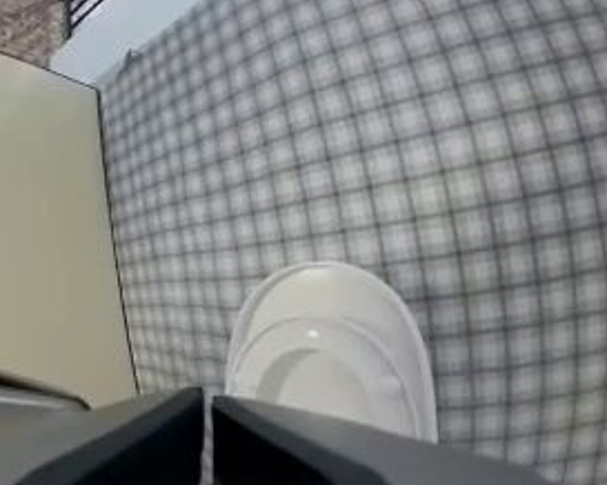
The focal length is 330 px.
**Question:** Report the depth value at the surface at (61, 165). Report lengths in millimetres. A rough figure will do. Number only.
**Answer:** 968

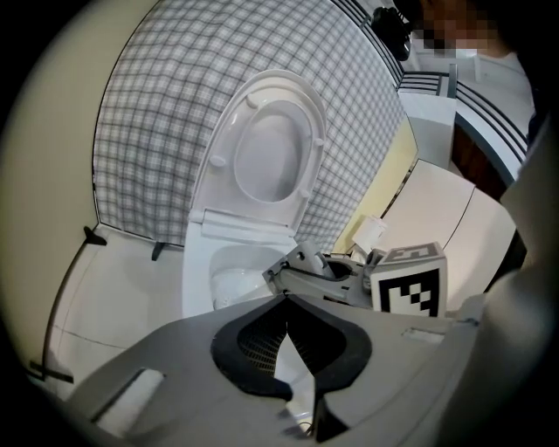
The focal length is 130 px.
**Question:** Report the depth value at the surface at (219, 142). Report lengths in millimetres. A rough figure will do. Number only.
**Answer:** 285

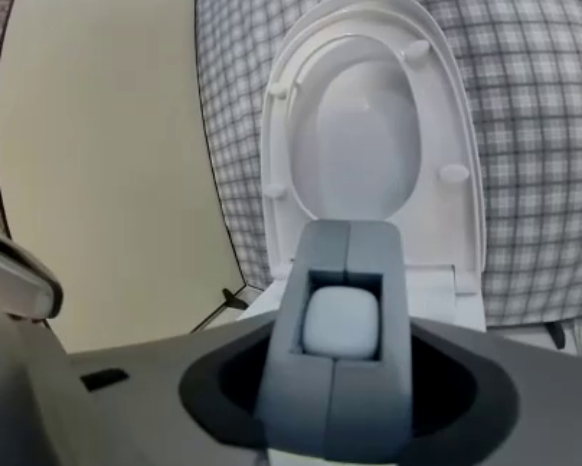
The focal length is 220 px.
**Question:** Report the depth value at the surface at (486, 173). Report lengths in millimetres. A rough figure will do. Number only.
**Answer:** 384

